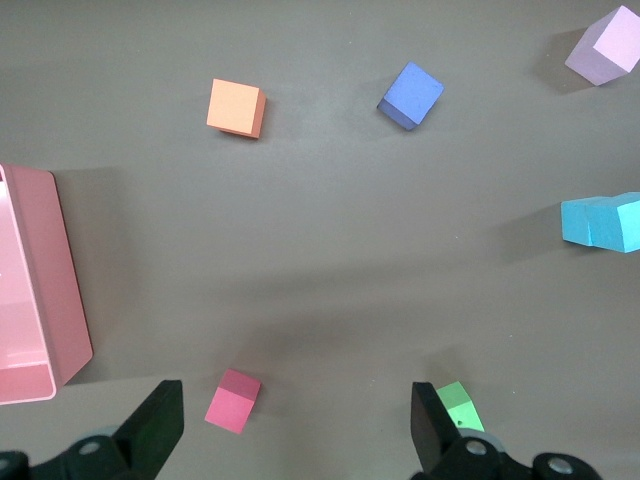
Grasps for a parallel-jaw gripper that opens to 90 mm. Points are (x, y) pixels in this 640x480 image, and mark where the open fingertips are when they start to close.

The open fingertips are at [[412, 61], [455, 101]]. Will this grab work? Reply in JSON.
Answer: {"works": false, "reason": "slips"}

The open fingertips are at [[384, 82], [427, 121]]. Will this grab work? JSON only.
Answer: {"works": true}

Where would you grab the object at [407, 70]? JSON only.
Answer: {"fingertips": [[385, 80], [431, 115]]}

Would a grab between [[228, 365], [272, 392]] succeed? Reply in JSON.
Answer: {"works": false, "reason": "slips"}

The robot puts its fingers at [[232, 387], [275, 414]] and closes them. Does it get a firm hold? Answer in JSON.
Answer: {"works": false, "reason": "finger_hits_object"}

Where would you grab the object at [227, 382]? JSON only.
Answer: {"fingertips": [[210, 390], [257, 409]]}

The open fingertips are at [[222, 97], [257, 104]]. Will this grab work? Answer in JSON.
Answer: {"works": false, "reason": "too_narrow"}

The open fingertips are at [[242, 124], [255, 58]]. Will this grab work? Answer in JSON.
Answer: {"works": false, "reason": "finger_hits_object"}

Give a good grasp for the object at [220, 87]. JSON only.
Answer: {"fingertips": [[230, 140], [244, 81]]}

